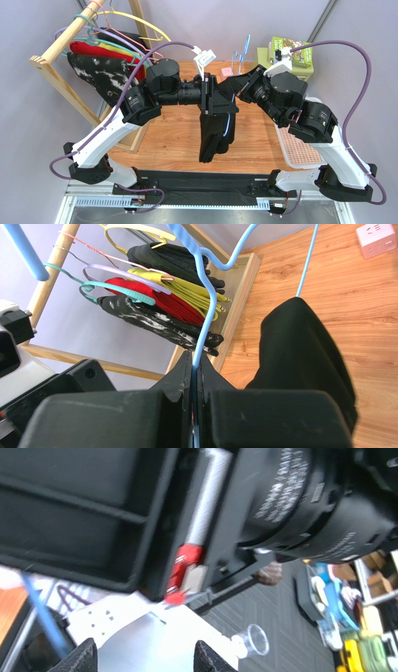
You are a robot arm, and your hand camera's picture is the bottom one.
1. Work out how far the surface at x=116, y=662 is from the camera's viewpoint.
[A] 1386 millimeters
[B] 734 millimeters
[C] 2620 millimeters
B
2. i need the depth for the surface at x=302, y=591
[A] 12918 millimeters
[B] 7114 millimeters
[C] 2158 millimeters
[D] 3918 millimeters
D
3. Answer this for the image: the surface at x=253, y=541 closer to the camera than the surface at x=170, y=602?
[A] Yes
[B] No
B
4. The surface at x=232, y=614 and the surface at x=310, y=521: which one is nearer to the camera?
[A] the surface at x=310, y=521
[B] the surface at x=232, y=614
A
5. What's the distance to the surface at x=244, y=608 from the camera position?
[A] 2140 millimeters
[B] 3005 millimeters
B
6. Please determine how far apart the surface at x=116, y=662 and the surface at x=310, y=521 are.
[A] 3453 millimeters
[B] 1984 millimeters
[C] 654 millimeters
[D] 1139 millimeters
C
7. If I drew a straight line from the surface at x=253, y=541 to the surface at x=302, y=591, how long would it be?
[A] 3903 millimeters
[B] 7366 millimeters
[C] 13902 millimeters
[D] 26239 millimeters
A
